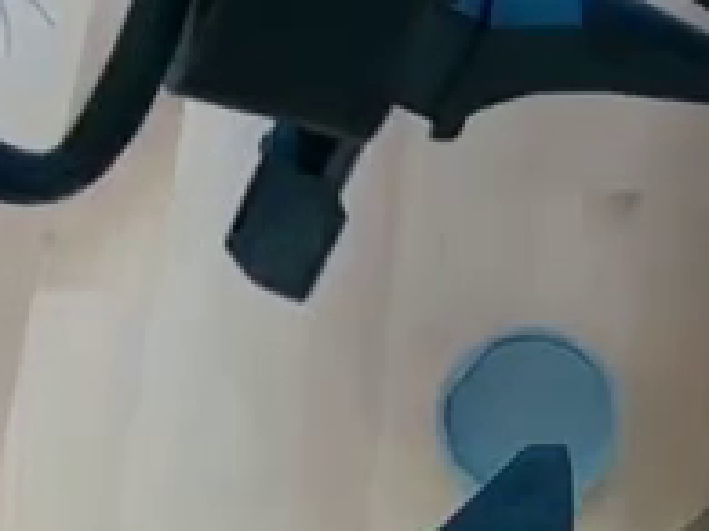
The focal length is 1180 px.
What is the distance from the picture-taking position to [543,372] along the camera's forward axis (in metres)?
0.421

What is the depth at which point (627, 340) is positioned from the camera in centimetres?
44.9

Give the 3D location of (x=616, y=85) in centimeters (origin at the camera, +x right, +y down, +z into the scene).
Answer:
(5.6, -3.8, 24.7)

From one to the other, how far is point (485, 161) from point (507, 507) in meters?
0.400

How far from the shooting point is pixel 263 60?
0.632 feet

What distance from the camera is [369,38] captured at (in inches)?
7.48

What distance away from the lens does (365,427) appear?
0.454m

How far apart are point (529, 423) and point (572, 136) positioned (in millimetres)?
130

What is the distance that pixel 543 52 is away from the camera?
0.785ft

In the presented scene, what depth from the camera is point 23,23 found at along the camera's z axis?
1.750 feet

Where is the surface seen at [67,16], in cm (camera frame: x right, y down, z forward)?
(-12.0, -10.7, 53.2)

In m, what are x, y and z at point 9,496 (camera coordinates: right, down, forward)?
(-0.127, 0.087, 0.466)

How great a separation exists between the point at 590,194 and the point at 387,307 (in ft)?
0.309

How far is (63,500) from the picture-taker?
462 mm

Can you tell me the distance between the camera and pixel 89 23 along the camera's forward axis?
1.736ft
